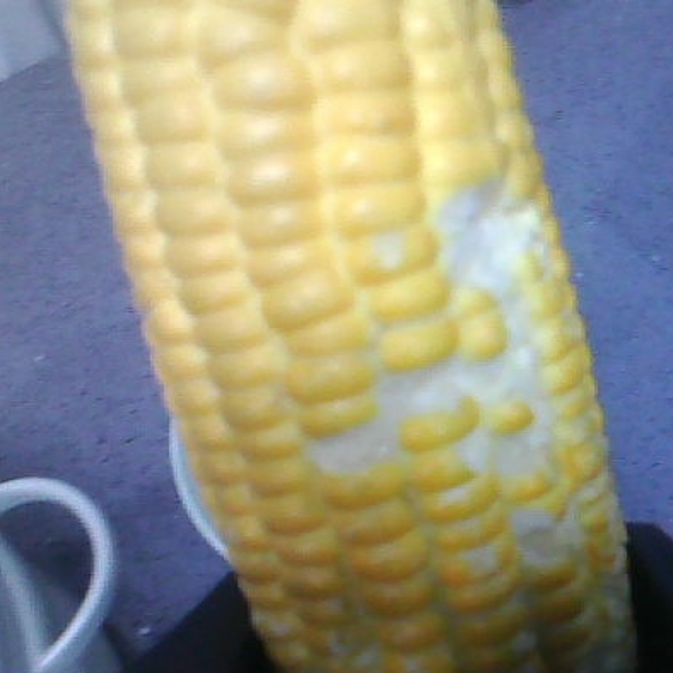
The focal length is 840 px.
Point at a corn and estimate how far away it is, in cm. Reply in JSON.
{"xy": [347, 263], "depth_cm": 7.7}
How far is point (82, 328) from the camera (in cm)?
46.1
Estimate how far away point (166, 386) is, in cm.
8.5
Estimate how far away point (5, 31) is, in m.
0.558
